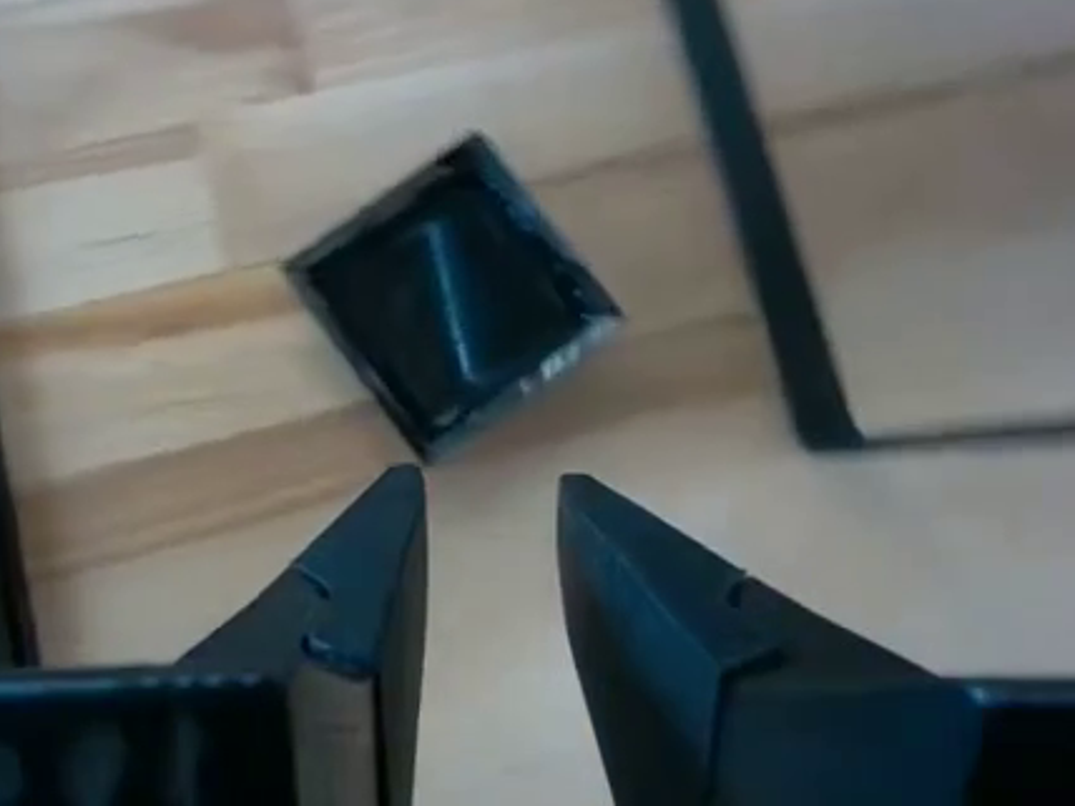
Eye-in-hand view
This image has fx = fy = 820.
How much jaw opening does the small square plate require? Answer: About 6.3 cm.
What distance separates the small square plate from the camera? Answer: About 21.3 cm.
